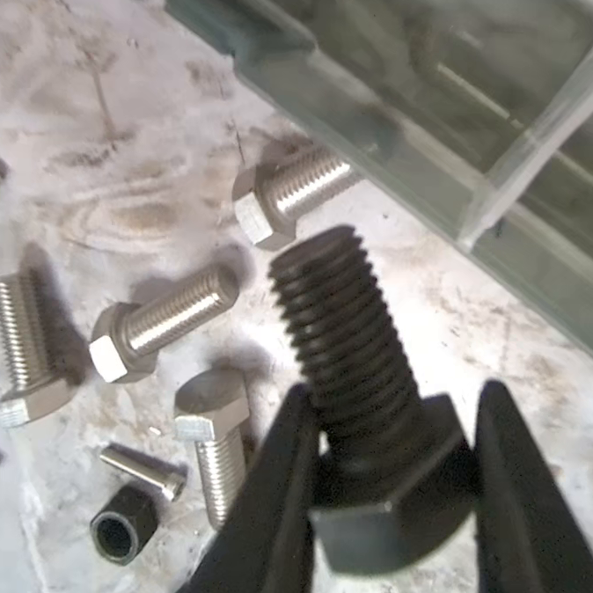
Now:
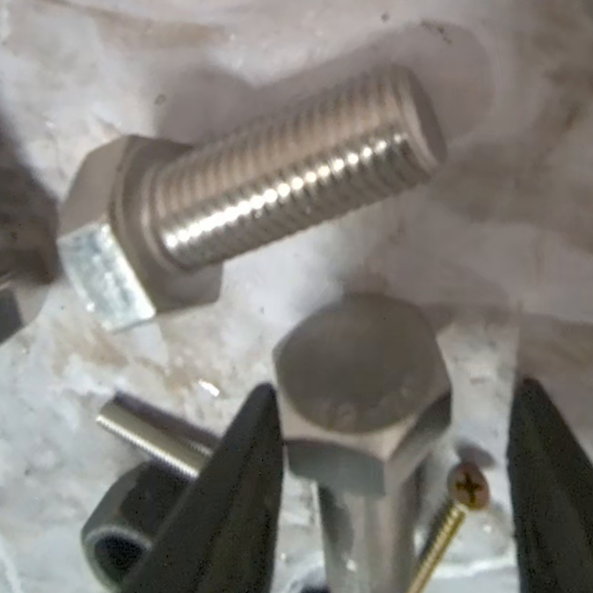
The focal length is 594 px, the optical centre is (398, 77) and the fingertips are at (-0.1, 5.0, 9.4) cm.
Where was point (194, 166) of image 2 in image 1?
[143, 312]
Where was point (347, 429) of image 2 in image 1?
[199, 411]
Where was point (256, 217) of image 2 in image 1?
[168, 331]
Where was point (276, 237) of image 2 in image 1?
[177, 338]
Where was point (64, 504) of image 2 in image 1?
[79, 525]
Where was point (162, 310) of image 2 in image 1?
[132, 374]
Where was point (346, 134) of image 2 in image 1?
[200, 292]
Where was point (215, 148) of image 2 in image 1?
[152, 303]
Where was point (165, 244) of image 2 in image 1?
[132, 345]
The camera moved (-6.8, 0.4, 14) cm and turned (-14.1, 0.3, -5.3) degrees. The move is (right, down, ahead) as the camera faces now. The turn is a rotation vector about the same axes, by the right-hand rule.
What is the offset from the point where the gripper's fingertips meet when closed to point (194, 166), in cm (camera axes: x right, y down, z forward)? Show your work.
In image 1: (143, 312)
Lens distortion: small
Corrected for the turn = (143, 312) rotated by (14.1, -0.3, 5.3) degrees = (141, 133)
Disparity in x = 141 - 194 = -53 px
Pixels from centre = 141 - 398 = -257 px
Depth = (focal length * move right - pixels from centre * move ahead) / disparity = (594 * (-6.8) - (-257) * 14) / (-53) = (-4039.2 - (-3598)) / (-53) = -441.2 / (-53) = 8.3 cm
Right of the camera = (x - centre x) * depth / focal length = (194 - 398) * 8.3 / 594 = -2.9 cm
Down from the camera = (y - centre y) * depth / focal length = (166 - 77) * 8.3 / 594 = 1.2 cm
From the fingertips = (right, down, depth) - fingertips = (-2.9, 1.2, 8.3) - (-0.1, 5.0, 9.4) = (-2.8, -3.8, -1.1) cm
Between the fingers? no
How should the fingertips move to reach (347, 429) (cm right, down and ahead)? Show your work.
In image 1: (199, 411)
Lens distortion: small, but non-square pixels can throw off triangulation
Estimated depth ~ 8.0 cm
Right of the camera ~ -0.7 cm
Down from the camera ~ 4.5 cm
From the fingertips = (right, down, depth) - fingertips = (-0.7, 4.5, 8.0) - (-0.1, 5.0, 9.4) = (-0.6, -0.5, -1.4) cm
Between the fingers? maybe
